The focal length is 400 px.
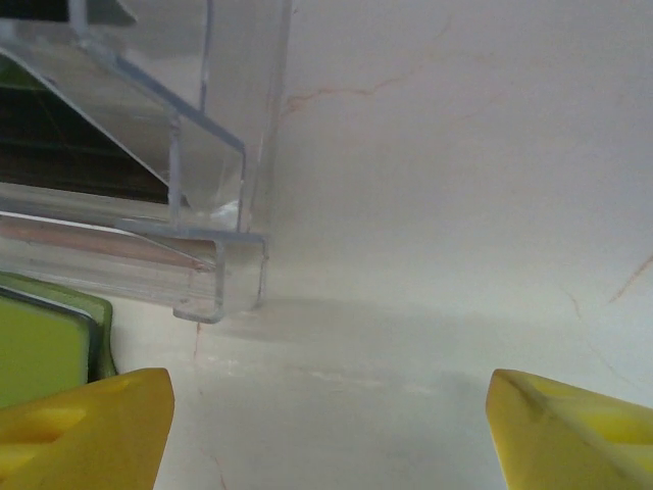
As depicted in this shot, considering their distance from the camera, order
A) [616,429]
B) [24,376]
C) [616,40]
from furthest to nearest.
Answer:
1. [24,376]
2. [616,40]
3. [616,429]

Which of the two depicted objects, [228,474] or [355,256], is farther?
[228,474]

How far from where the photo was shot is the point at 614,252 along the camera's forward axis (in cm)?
10.4

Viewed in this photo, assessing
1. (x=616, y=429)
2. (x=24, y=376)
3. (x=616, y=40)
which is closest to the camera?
(x=616, y=429)

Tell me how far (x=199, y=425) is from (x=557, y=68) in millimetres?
151

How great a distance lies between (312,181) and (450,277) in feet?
0.156

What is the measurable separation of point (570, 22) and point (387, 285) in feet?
0.265

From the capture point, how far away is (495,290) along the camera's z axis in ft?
0.364

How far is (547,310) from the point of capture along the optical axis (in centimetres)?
10.9

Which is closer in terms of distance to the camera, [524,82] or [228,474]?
[524,82]

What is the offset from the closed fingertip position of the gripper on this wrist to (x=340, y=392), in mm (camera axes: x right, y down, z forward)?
(4, 12, 31)

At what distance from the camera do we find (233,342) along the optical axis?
0.128 meters

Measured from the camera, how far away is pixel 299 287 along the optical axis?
0.397 feet

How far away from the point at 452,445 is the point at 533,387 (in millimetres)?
52

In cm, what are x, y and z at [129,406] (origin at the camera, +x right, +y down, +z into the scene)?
(-3.8, 3.1, 7.6)

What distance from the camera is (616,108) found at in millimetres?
99

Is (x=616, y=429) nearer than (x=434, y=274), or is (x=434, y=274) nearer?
(x=616, y=429)

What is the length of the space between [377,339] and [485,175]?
0.056 meters

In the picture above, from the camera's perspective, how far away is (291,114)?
4.45 inches

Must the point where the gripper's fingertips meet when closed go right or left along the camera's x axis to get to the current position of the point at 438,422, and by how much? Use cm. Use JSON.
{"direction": "right", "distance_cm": 3.3}

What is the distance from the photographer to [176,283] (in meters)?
0.128

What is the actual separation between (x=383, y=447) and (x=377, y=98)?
0.344ft

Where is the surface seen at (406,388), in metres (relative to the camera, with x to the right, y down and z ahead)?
(0.025, 0.043, 0.120)

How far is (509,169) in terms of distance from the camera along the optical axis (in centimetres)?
10.5

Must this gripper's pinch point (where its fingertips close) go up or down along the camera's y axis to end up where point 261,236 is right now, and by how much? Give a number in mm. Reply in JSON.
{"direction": "up", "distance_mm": 36}

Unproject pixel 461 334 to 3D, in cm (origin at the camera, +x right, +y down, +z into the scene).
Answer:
(3.9, 2.6, 11.5)

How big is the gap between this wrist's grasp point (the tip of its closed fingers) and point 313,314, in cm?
3.1
